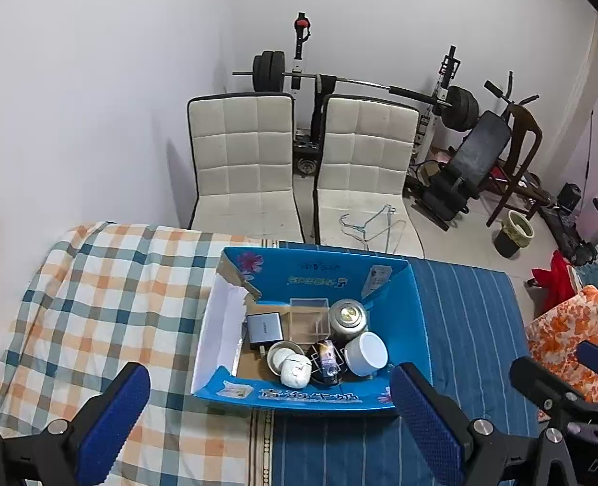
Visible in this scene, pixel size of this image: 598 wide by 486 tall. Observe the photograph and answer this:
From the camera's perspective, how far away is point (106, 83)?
61.2 centimetres

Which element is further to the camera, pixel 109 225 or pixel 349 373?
pixel 109 225

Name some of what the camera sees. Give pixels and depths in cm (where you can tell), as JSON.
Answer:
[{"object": "blue striped sheet", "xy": [458, 336], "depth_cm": 53.1}, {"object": "bin", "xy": [514, 235], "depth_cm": 156.9}, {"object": "blue cardboard box", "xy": [305, 398], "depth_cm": 37.9}, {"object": "grey power adapter", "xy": [264, 327], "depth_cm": 47.5}, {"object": "white cup", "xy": [366, 353], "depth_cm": 42.6}, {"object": "clear plastic case", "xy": [307, 321]}]

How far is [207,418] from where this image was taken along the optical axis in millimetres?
393

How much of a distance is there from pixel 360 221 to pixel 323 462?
2.962 feet

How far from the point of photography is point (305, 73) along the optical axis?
1.638 m

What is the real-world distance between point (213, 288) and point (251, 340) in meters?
0.107

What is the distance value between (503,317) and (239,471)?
64.8cm

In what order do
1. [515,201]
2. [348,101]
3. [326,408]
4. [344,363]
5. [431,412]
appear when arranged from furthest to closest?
[515,201] → [348,101] → [344,363] → [326,408] → [431,412]

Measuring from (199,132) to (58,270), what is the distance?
72.0 cm

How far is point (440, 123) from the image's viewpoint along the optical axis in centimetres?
198.3

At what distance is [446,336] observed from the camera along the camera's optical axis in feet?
1.740

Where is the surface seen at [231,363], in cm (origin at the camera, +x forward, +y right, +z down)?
(44.8, -10.9, 19.7)

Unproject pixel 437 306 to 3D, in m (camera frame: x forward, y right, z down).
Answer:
(0.572, 0.297, 0.126)

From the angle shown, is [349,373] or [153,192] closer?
[349,373]

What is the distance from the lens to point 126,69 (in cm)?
68.5

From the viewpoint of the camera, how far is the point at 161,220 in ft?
3.784

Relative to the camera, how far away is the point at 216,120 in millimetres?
999
